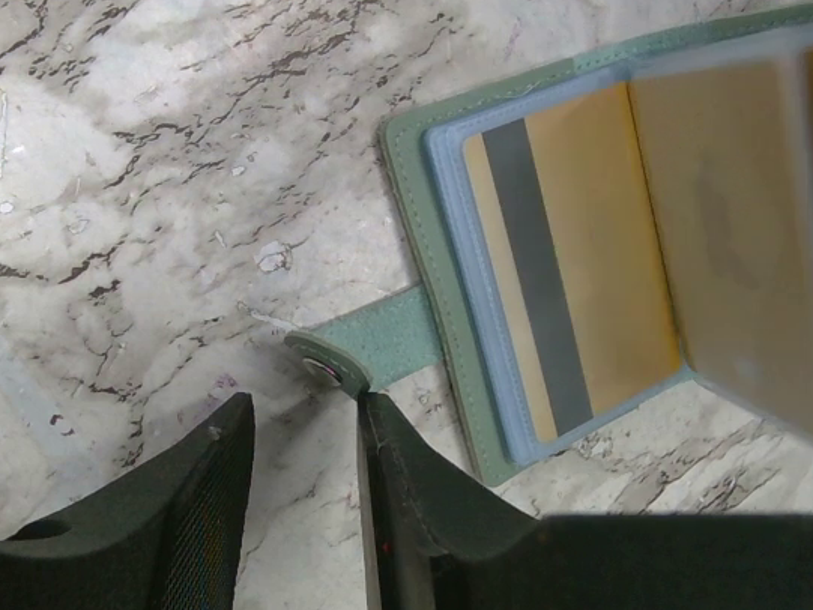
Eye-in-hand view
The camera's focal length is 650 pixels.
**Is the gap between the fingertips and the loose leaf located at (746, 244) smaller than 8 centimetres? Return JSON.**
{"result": false}

